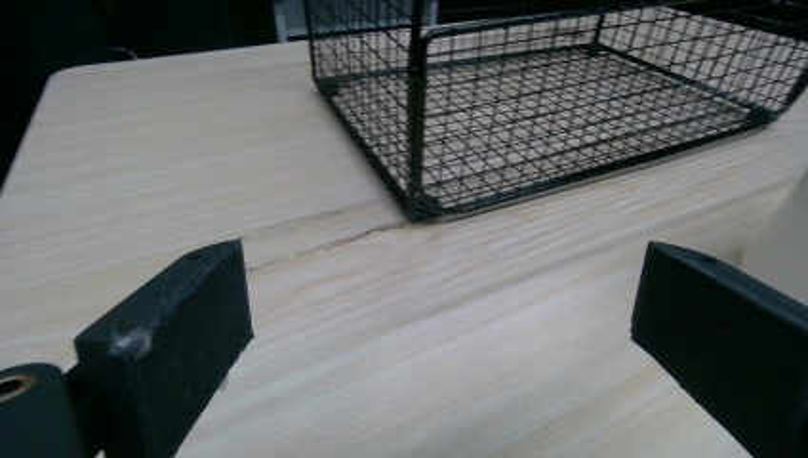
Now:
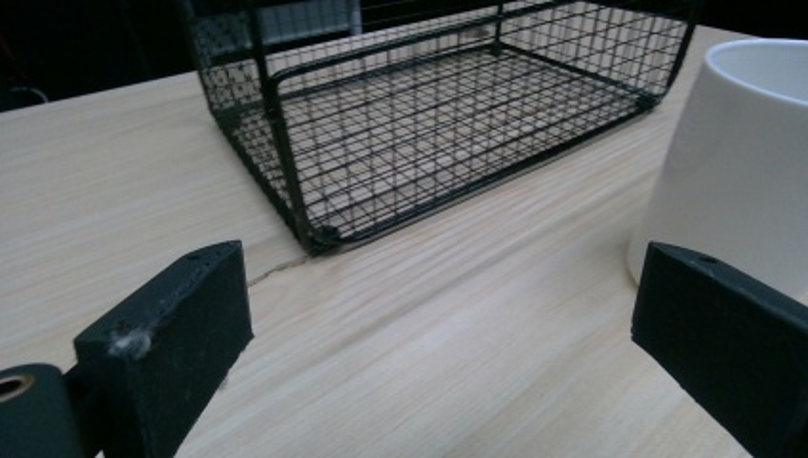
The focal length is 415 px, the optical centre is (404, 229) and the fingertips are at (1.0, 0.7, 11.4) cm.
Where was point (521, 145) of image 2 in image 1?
[623, 145]
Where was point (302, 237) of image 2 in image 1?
[408, 201]
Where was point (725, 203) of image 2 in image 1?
out of view
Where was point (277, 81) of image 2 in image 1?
[428, 39]
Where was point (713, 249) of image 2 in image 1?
out of view
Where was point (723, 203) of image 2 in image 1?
out of view
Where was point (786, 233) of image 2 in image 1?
out of view
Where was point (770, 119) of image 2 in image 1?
out of view
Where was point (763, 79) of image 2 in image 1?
out of view
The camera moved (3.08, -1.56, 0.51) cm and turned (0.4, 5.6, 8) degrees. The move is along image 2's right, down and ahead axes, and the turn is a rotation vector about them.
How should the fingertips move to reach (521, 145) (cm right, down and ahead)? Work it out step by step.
In image 1: (623, 145)
Lens distortion: small
Without the rotation = (623, 145) rotated by (-0.4, -5.6, -8) degrees = (561, 126)
Shift in x = 561 − 521 = 40 px
Pixels from centre = 561 − 404 = 157 px
Depth = (focal length × move right − pixels from centre × move ahead) / shift = (415 × 3.08 − 157 × 0.51) / 40 = (1278.2 − 80.07) / 40 = 1198.13 / 40 = 30.0 cm
Right of the camera = (x − centre x) × depth / focal length = (521 − 404) × 30.0 / 415 = 8.5 cm
Down from the camera = (y − centre y) × depth / focal length = (145 − 229) × 30.0 / 415 = -6.1 cm
Offset = (right, down, depth) − fingertips = (8.5, -6.1, 30.0) − (1.0, 0.7, 11.4) = (7.5, -6.8, 18.6) cm
Between the fingers? no
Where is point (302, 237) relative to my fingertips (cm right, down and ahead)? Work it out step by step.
In image 1: (408, 201)
Lens distortion: small
Without the rotation = (408, 201) rotated by (-0.4, -5.6, -8) degrees = (364, 206)
Shift in x = 364 − 302 = 62 px
Pixels from centre = 364 − 404 = -40 px
Depth = (focal length × move right − pixels from centre × move ahead) / shift = (415 × 3.08 − (-40) × 0.51) / 62 = (1278.2 − (-20.4)) / 62 = 1298.6 / 62 = 20.9 cm
Right of the camera = (x − centre x) × depth / focal length = (302 − 404) × 20.9 / 415 = -5.1 cm
Down from the camera = (y − centre y) × depth / focal length = (237 − 229) × 20.9 / 415 = 0.4 cm
Offset = (right, down, depth) − fingertips = (-5.1, 0.4, 20.9) − (1.0, 0.7, 11.4) = (-6.1, -0.3, 9.5) cm
Between the fingers? no
